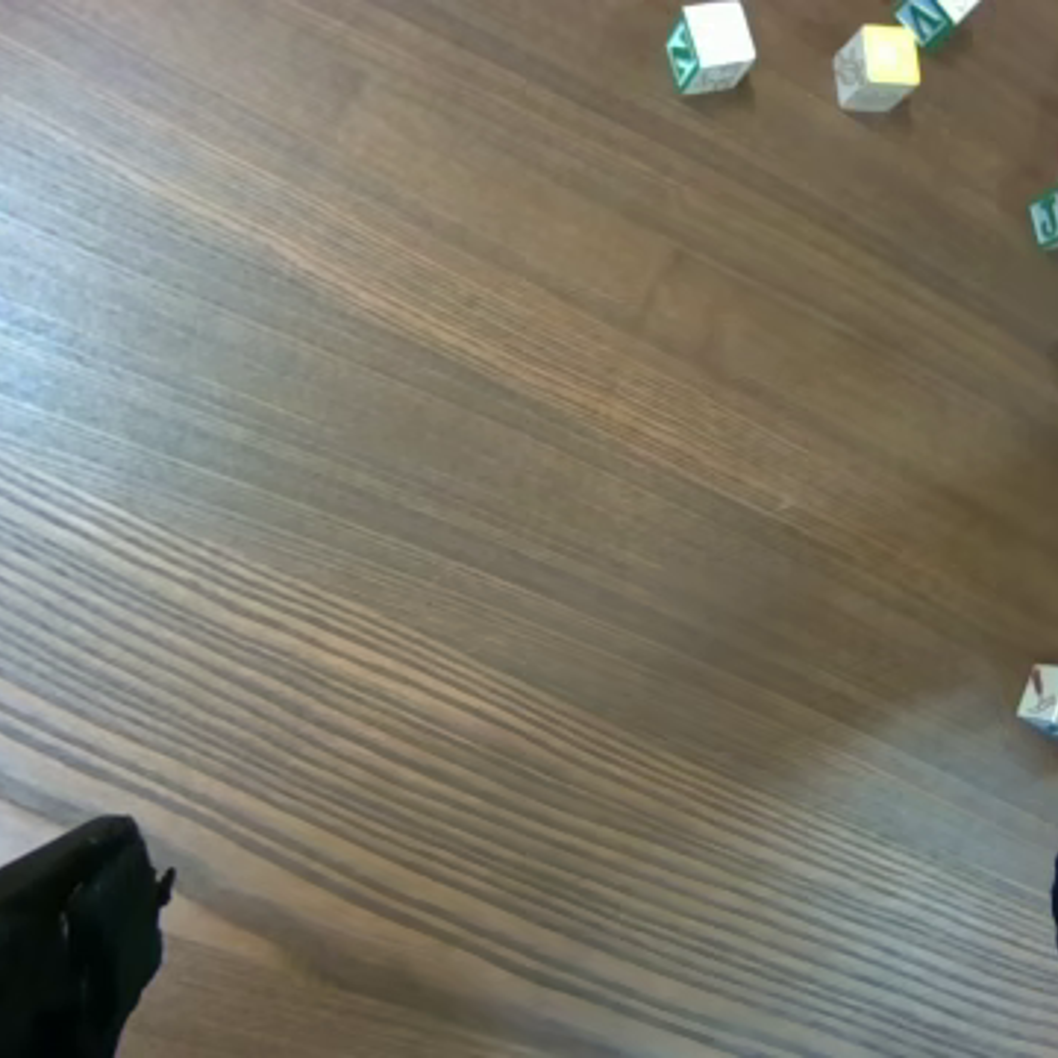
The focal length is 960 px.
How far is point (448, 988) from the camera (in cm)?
41.3
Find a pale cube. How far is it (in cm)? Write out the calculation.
Pixel: (709, 45)
Edge pixels: (668, 48), (753, 48)
Apparent size = 753 - 668 = 85 px
Actual size: about 4.1 cm
Distance = focal length * actual size / apparent size = 960 * 4.1 / 85 = 46.3 cm
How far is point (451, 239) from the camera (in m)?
0.439
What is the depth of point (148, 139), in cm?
40.6
